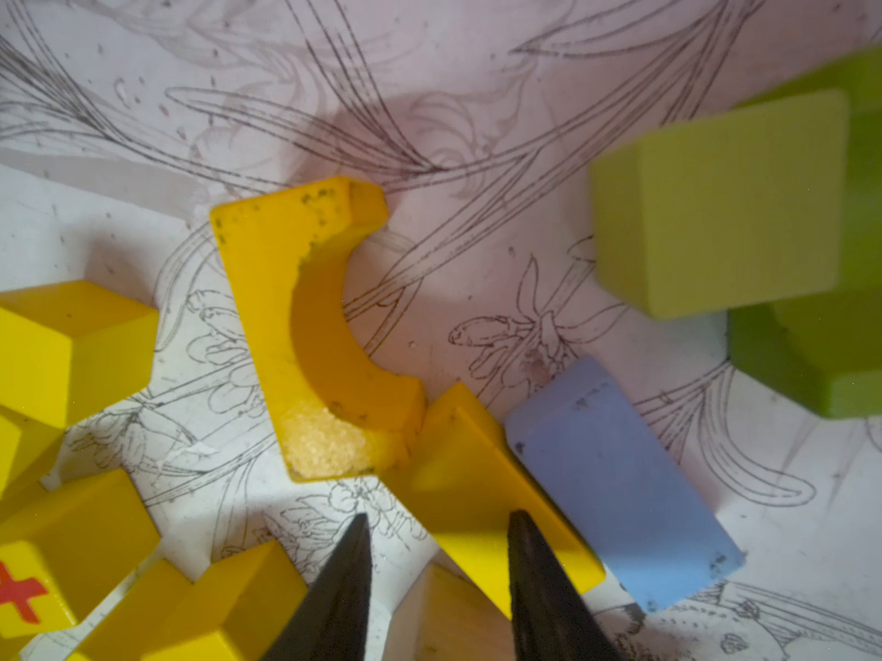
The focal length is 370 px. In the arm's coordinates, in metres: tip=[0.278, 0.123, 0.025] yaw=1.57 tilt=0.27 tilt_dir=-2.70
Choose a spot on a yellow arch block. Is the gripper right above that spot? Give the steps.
Yellow arch block: at (313, 332)
Spot straight below the gripper: (442, 525)
Error right in the image ≈ -0.029 m
Error up in the image ≈ 0.050 m
Image right, in the arm's axes = (cos(yaw), sin(yaw)) = (cos(1.57), sin(1.57)) = (0.001, 1.000)
Image up, in the arm's axes = (-sin(yaw), cos(yaw)) = (-1.000, 0.001)
Move = error right · image right + error up · image up = -0.029 · (0.001, 1.000) + 0.050 · (-1.000, 0.001) = (-0.050, -0.029) m
New position = tip + move = (0.278, 0.123) + (-0.050, -0.029) = (0.228, 0.094) m
Length of the move = √((-0.050)² + (-0.029)²) = 0.058 m
Lined up (within 0.02 m)? 0.058 ≥ 0.02, so no
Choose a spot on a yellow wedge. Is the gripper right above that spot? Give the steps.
Yellow wedge: at (490, 492)
Spot straight below the gripper: (442, 525)
Error right in the image ≈ 0.012 m
Error up in the image ≈ 0.011 m
Image right, in the arm's axes = (cos(yaw), sin(yaw)) = (cos(1.57), sin(1.57)) = (0.001, 1.000)
Image up, in the arm's axes = (-sin(yaw), cos(yaw)) = (-1.000, 0.001)
Move = error right · image right + error up · image up = 0.012 · (0.001, 1.000) + 0.011 · (-1.000, 0.001) = (-0.011, 0.012) m
New position = tip + move = (0.278, 0.123) + (-0.011, 0.012) = (0.267, 0.135) m
Length of the move = √((-0.011)² + 0.012²) = 0.016 m
Lined up (within 0.02 m)? 0.016 < 0.02, so yes
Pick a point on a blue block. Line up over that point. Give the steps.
Blue block: at (623, 486)
Spot straight below the gripper: (442, 525)
Error right in the image ≈ 0.044 m
Error up in the image ≈ 0.015 m
Image right, in the arm's axes = (cos(yaw), sin(yaw)) = (cos(1.57), sin(1.57)) = (0.001, 1.000)
Image up, in the arm's axes = (-sin(yaw), cos(yaw)) = (-1.000, 0.001)
Move = error right · image right + error up · image up = 0.044 · (0.001, 1.000) + 0.015 · (-1.000, 0.001) = (-0.015, 0.044) m
New position = tip + move = (0.278, 0.123) + (-0.015, 0.044) = (0.263, 0.167) m
Length of the move = √((-0.015)² + 0.044²) = 0.046 m
Lined up before moving (within 0.02 m)? 0.046 ≥ 0.02, so no
